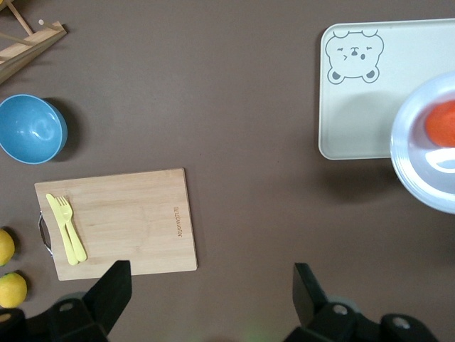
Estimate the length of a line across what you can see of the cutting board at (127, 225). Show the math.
Real span ≈ 32.4 cm
Edges: (49, 233), (190, 219)
Span in pixels = sqrt((190 - 49)^2 + (233 - 219)^2) = 142 px
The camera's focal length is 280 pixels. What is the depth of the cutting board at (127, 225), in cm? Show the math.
Depth = focal length * real span / span in pixels = 280 * 32.4 / 142 = 63.9 cm
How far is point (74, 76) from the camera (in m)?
0.563
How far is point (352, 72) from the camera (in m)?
0.554
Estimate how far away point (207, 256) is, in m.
0.640
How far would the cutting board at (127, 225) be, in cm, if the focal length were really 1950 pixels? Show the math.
Depth = focal length * real span / span in pixels = 1950 * 32.4 / 142 = 444.9 cm
